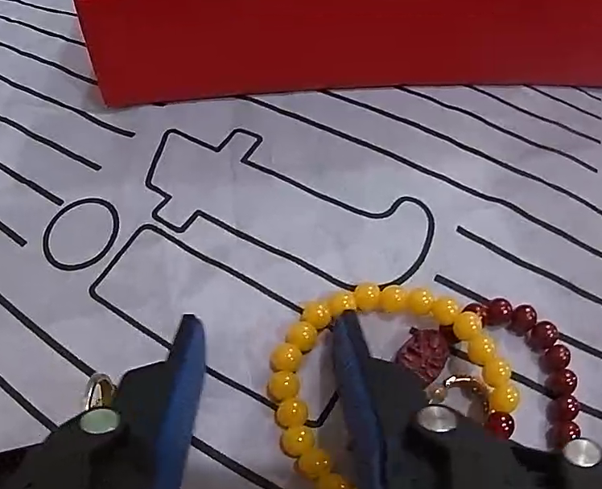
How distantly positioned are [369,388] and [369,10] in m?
0.124

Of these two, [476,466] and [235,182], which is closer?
[476,466]

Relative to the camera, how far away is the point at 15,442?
0.107 metres

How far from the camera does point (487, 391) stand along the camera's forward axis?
118 mm

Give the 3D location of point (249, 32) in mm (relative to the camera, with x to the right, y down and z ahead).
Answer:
(-17, -72, 157)

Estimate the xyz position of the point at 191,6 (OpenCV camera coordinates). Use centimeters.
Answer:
(-3.5, -7.7, 14.5)

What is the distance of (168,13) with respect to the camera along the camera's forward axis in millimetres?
145

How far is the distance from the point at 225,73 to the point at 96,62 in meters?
0.047

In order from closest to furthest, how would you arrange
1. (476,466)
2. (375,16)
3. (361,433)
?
(476,466), (361,433), (375,16)

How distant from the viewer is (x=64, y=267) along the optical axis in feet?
0.452

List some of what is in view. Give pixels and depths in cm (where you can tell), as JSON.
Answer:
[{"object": "yellow bead bracelet", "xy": [289, 385]}, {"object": "red tray", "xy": [346, 47], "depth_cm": 16.8}, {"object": "dark red bead bracelet", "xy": [555, 361]}]

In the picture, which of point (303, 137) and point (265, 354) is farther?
point (303, 137)

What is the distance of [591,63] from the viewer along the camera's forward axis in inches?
7.28

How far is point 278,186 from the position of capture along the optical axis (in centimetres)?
15.8

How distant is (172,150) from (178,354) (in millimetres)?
86

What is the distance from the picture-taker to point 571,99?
0.192m

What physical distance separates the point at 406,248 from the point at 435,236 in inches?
0.43

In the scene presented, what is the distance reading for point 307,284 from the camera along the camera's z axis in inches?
5.49
